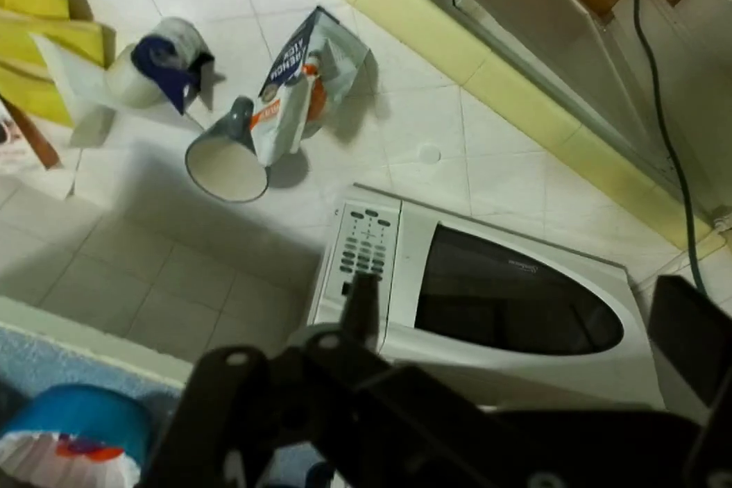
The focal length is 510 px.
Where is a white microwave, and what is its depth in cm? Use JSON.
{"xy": [511, 312], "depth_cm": 69.0}
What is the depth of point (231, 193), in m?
0.619
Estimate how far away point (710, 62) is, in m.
1.041
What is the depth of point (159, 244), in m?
0.835
